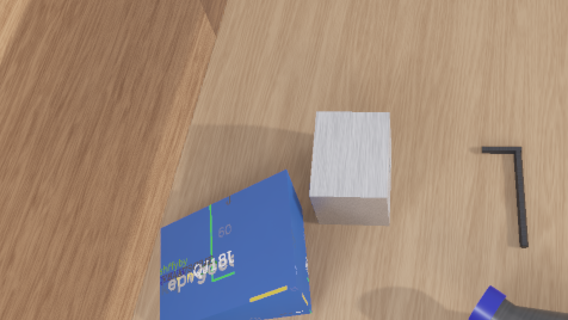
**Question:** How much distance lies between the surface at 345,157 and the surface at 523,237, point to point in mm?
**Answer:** 154

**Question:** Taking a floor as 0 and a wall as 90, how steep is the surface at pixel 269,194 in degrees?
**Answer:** 34

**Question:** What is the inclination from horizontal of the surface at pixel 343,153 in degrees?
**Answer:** 0

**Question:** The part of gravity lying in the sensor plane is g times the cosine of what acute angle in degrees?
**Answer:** 64

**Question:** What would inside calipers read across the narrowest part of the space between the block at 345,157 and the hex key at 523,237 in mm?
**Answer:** 76

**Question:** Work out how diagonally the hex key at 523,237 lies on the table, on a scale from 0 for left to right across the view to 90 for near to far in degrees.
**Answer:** 85

